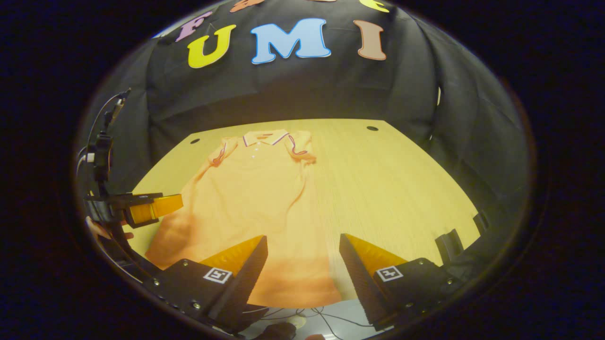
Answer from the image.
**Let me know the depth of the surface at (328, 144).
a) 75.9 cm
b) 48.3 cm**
b)

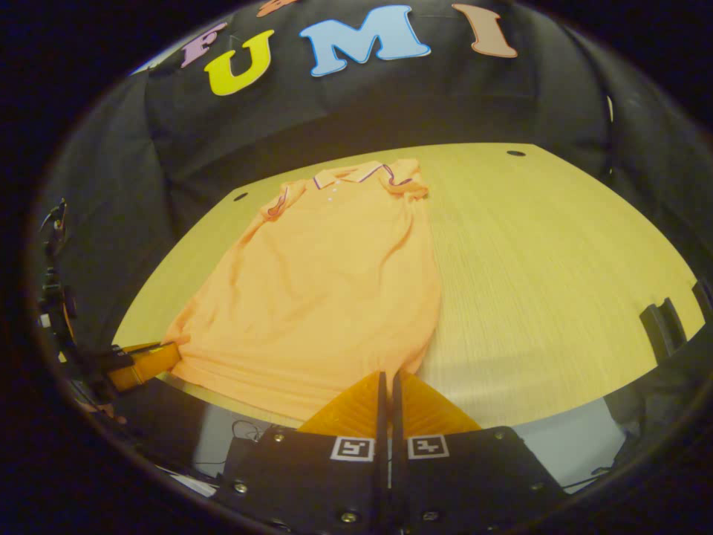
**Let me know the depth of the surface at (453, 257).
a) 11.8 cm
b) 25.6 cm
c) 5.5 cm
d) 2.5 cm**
b)

